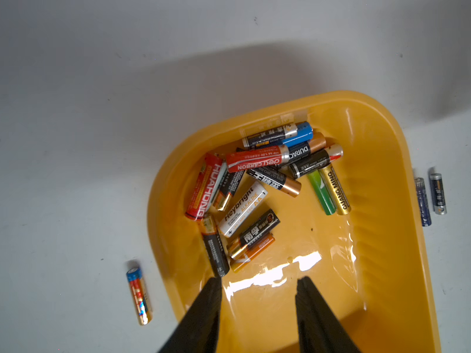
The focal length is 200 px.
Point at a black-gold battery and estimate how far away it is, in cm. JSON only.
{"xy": [328, 175], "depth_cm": 17.4}
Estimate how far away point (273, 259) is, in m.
0.184
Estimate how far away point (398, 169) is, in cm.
13.5
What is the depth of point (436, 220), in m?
0.222
